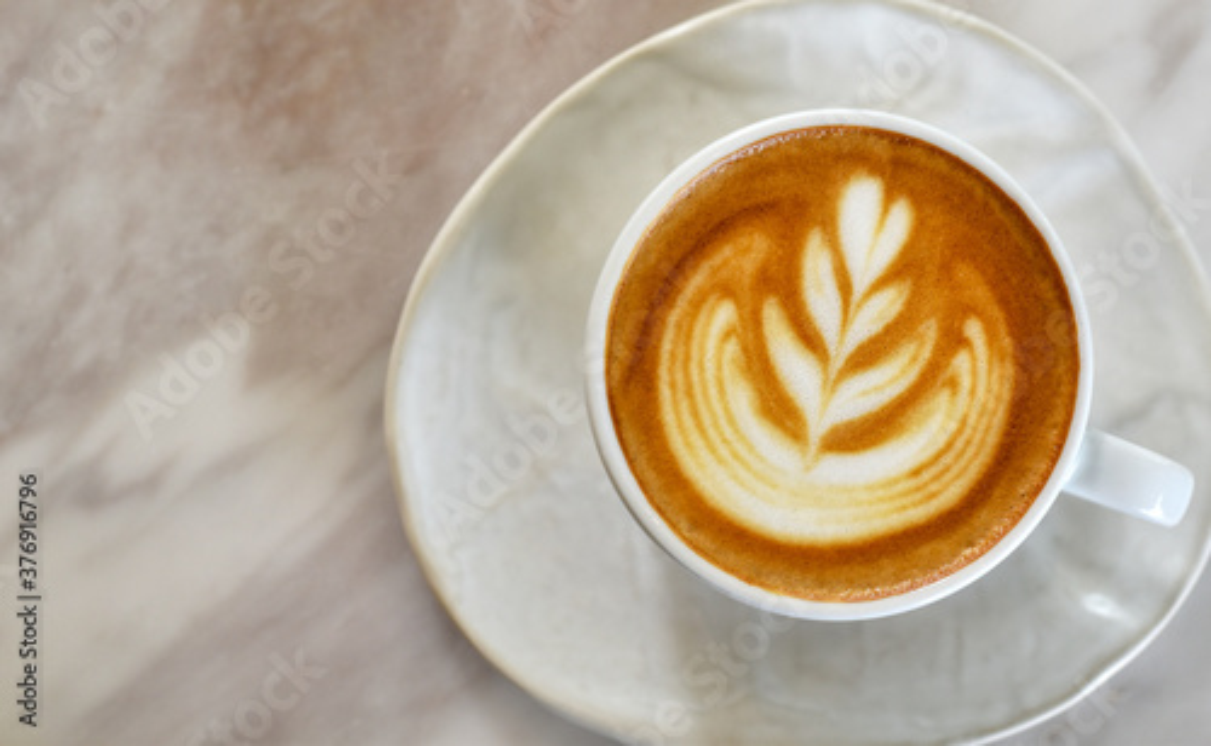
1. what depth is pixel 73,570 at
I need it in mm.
425 millimetres
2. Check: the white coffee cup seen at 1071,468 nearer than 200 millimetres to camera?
nope
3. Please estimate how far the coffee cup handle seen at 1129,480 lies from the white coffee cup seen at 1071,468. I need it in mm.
11 millimetres
